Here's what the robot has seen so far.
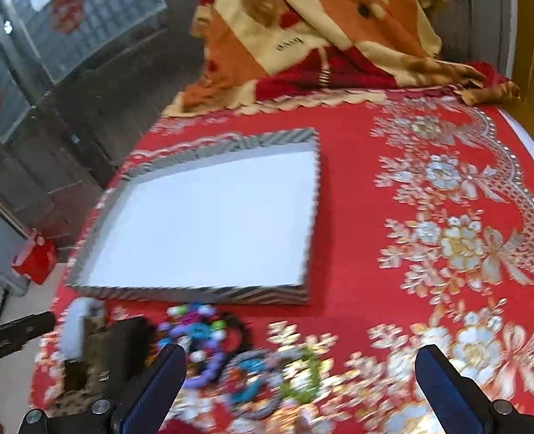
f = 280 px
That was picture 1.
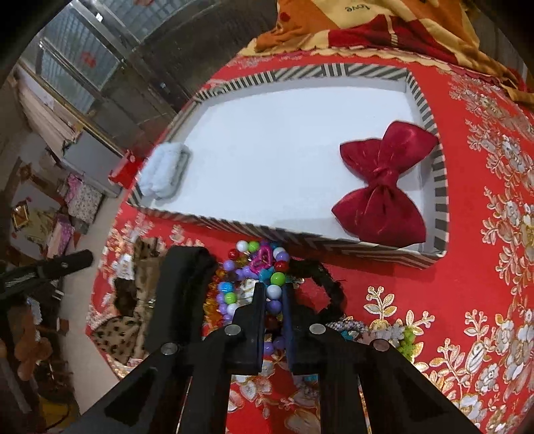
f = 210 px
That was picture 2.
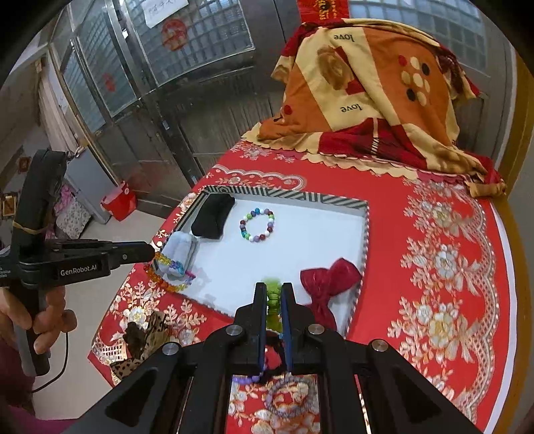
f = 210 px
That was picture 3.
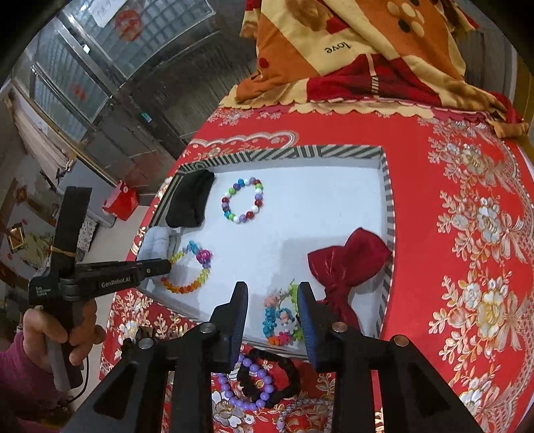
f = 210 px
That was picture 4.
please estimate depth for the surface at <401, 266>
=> 0.175 m
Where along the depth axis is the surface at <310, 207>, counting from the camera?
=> 0.238 m
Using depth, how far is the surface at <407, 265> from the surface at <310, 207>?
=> 0.130 m
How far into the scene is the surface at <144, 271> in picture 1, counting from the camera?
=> 0.317 m
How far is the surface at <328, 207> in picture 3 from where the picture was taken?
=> 0.346 m
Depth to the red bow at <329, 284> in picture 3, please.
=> 0.250 m
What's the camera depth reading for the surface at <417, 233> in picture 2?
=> 0.098 m
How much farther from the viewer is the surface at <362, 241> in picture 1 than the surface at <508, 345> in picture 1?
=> 0.113 m
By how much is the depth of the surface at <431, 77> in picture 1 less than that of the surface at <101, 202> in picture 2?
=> 2.030 m
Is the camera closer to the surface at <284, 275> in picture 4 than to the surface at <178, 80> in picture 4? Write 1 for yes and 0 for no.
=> 1
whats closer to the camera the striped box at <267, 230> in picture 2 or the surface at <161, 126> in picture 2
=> The striped box at <267, 230> in picture 2
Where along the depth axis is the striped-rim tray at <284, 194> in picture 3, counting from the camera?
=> 0.362 m
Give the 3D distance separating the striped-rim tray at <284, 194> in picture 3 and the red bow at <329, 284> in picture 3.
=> 0.184 m
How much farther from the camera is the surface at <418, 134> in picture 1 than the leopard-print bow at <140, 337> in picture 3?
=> 0.095 m
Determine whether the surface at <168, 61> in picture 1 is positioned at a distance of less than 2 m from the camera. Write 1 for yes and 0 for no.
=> 1
